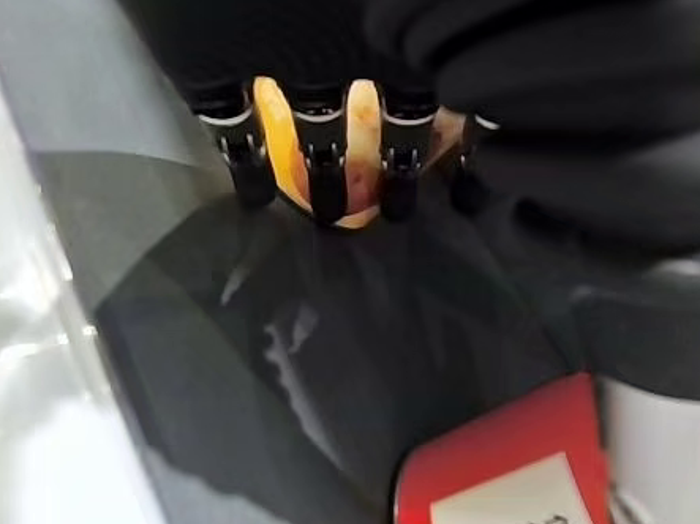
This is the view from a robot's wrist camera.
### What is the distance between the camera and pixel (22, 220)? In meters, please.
around 0.109m

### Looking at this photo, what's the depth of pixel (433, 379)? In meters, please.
around 0.172m

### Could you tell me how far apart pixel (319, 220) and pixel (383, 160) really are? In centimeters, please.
around 3.0cm

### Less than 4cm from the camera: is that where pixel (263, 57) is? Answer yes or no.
no

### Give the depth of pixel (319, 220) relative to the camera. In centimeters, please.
around 17.1cm

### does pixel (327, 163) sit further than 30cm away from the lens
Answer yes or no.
no

